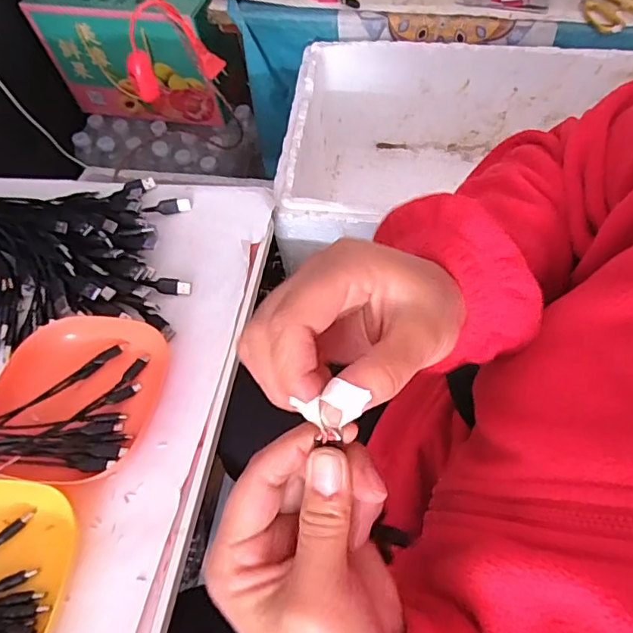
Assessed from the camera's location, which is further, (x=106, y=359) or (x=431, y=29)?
(x=431, y=29)

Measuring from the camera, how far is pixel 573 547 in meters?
0.211

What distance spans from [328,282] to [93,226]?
0.399 metres

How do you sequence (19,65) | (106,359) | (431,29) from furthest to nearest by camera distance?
(19,65), (431,29), (106,359)

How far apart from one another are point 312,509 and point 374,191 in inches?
28.05

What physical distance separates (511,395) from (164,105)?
3.355ft

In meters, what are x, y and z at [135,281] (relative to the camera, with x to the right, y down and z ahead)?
(-0.167, -0.036, 0.510)

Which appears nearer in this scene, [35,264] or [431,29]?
[35,264]

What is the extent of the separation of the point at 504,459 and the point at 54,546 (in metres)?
0.342

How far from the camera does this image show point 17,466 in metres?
0.436

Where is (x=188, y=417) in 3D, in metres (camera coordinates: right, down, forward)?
(-0.105, 0.084, 0.464)

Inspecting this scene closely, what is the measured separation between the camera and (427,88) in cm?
76.2

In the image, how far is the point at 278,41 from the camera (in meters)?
0.775

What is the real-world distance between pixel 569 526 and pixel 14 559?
1.287 feet

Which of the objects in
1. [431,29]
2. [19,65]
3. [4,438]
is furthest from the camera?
[19,65]

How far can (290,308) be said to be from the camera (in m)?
0.212

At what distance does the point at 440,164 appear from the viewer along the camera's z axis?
85.8 centimetres

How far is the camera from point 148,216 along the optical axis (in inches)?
22.43

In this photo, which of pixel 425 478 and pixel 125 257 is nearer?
pixel 425 478

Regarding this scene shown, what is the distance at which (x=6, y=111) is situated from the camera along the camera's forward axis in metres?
0.910

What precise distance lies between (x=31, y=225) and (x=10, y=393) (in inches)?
7.02

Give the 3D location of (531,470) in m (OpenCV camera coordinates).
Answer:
(0.104, 0.073, 0.241)

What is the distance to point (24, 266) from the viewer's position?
1.793ft
